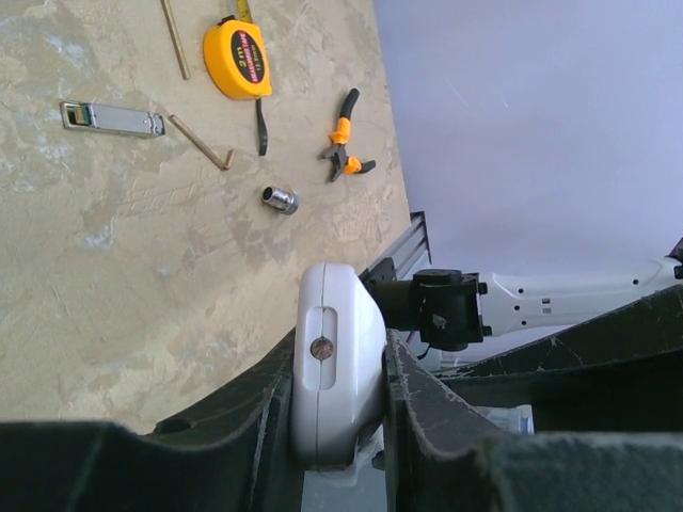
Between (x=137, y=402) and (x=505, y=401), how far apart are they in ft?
0.684

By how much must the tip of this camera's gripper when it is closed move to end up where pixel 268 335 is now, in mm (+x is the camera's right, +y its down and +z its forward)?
(-64, 42, 244)

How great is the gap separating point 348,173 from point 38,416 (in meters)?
0.394

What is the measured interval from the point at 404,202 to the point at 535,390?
0.594 m

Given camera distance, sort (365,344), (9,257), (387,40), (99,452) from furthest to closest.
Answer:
(387,40) > (9,257) > (365,344) > (99,452)

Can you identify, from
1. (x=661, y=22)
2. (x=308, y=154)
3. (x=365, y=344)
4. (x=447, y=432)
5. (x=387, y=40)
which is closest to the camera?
(x=447, y=432)

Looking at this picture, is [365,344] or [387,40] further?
[387,40]

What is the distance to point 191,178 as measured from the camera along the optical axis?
1.074 feet

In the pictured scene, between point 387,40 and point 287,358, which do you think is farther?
point 387,40

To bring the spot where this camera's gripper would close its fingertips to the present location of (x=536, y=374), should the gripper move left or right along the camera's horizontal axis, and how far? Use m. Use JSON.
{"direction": "right", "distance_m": 0.068}

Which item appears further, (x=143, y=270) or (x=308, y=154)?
(x=308, y=154)

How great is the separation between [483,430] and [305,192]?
41.0 centimetres

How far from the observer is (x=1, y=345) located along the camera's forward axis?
21.5 centimetres

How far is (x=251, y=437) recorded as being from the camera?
69mm

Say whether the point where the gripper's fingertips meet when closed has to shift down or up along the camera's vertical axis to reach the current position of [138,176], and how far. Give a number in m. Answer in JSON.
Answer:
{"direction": "up", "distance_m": 0.074}

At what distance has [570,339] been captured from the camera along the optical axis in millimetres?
160

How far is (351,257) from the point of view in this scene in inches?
21.80

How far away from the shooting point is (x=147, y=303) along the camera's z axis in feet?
0.943

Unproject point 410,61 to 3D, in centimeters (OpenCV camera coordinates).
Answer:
(11.2, -31.5, 73.5)

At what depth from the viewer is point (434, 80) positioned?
730 mm

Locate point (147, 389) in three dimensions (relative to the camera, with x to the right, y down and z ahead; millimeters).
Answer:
(-116, 81, 282)

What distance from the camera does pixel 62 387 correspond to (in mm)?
237

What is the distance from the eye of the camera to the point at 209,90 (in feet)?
1.151

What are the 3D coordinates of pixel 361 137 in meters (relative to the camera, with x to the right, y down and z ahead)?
(0.027, -0.156, 0.604)

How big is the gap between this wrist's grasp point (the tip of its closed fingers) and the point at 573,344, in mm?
82

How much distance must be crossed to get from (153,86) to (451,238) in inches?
23.78
